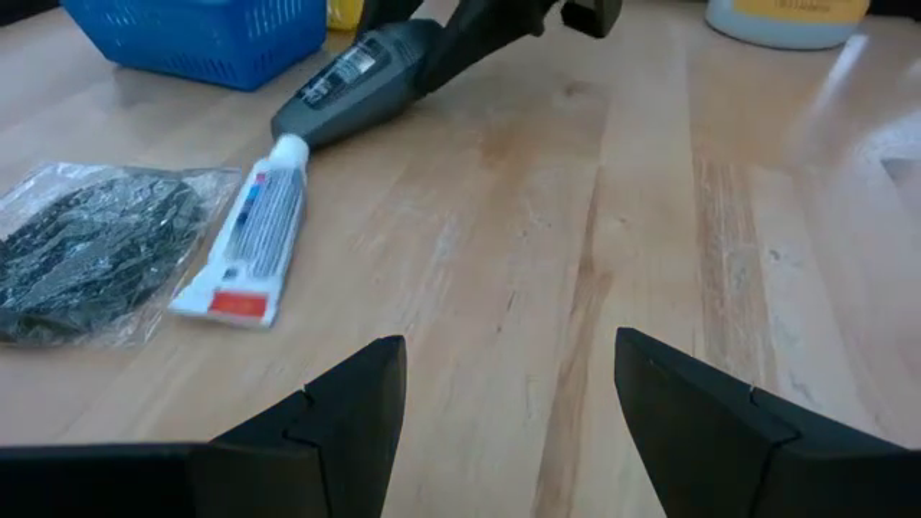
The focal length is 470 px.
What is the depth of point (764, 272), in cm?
19.7
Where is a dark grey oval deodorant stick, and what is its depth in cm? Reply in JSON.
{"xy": [360, 91], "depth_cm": 24.6}
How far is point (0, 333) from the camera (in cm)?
16.9
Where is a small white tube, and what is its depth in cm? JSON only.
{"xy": [232, 294], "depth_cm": 18.3}
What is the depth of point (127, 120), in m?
0.282
